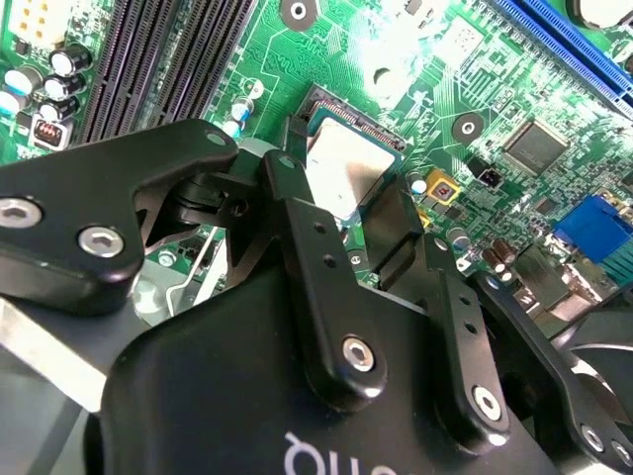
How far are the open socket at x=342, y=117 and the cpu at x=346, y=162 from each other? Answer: 1.7 cm.
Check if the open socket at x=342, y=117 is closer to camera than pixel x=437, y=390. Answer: No.
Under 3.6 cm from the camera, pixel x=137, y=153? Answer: No.
